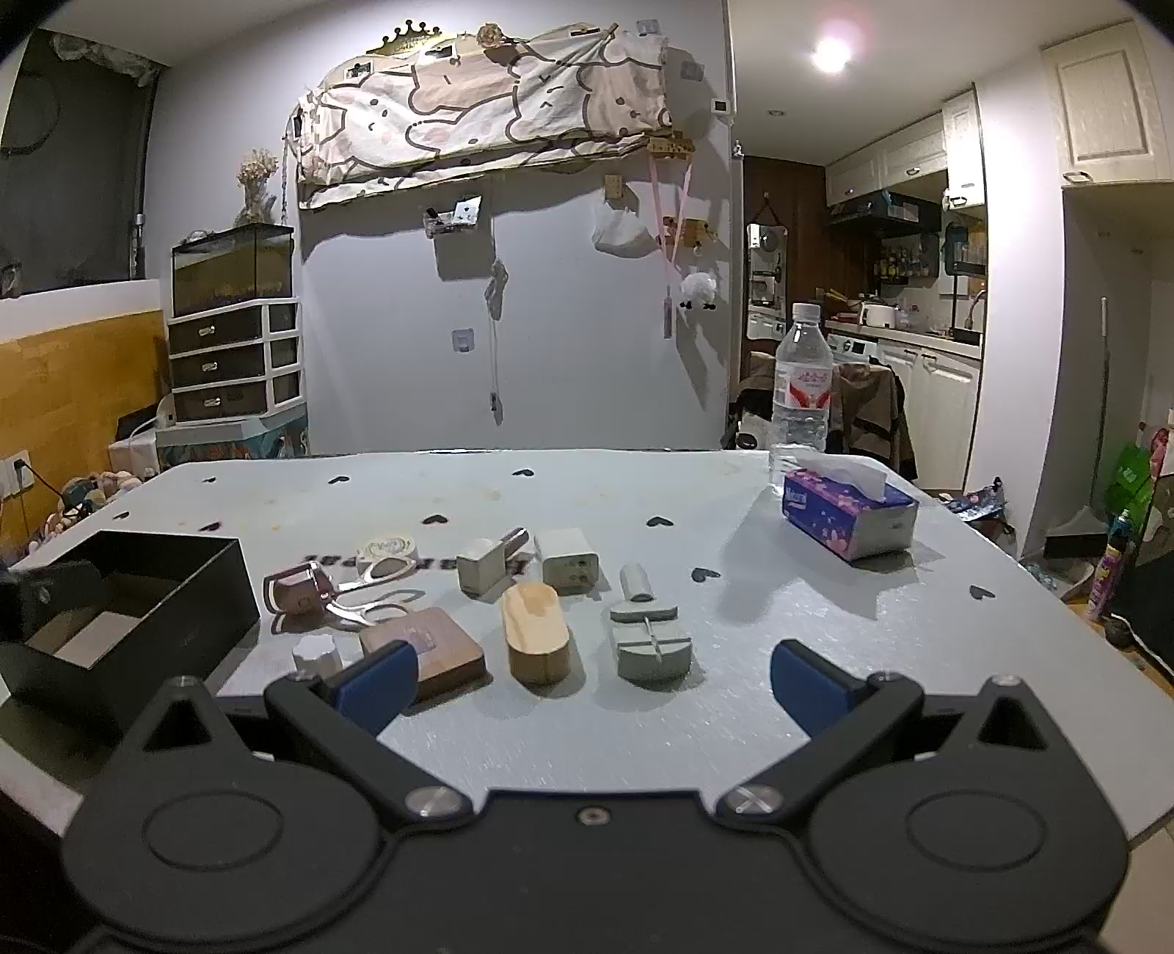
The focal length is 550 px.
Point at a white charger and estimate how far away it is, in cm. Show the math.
Pixel: (568, 562)
Endpoints: (541, 564), (598, 558)
Span in the image = √((598 - 541)² + (564 - 558)²) = 57 px
Physical span ≈ 4.4 cm
Depth = focal length · physical span / span in the image = 550 · 4.4 / 57 = 42.5 cm
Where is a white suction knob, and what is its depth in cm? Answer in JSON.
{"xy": [315, 652], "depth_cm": 27.6}
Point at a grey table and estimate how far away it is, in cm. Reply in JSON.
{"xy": [844, 624], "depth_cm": 36.6}
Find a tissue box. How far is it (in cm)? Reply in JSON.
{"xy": [848, 509], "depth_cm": 44.0}
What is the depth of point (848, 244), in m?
2.929
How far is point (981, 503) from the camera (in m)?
1.446
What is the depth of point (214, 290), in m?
1.024
